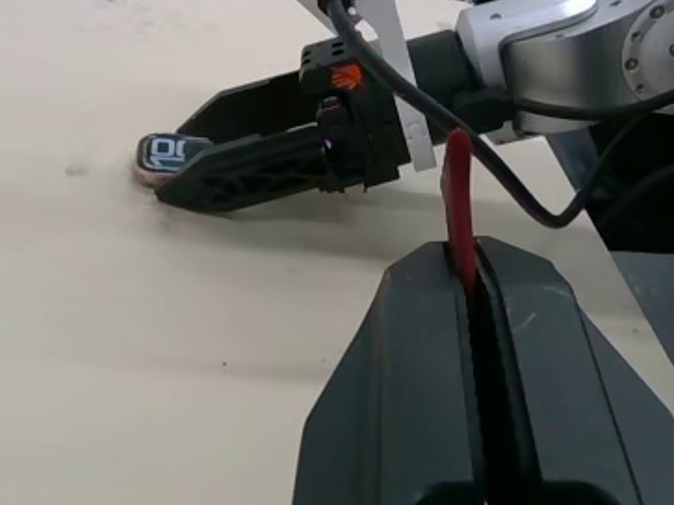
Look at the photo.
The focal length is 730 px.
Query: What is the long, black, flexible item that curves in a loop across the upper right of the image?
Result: It is a cable attached to the robotic equipment.
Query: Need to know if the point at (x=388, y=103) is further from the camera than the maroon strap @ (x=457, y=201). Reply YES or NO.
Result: YES
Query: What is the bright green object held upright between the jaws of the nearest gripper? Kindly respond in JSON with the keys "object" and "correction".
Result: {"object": "a thin, narrow item whose exact identity is unclear", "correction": "The item is dark red, not bright green."}
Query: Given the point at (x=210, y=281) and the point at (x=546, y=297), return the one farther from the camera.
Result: The point at (x=210, y=281)
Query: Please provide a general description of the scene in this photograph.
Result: Two robotic grippers are working over a pale, lightly marked surface. The gripper in the foreground holds a thin, upright item between its jaws, while the other reaches in from the right and has its fingertips at a small object. A cable loops across the upper right, beside a silver section of robotic arm.
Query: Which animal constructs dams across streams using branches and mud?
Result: The beaver.
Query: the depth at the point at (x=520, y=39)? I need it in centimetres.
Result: 29.2 cm
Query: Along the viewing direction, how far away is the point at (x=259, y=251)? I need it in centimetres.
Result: 29.8 cm
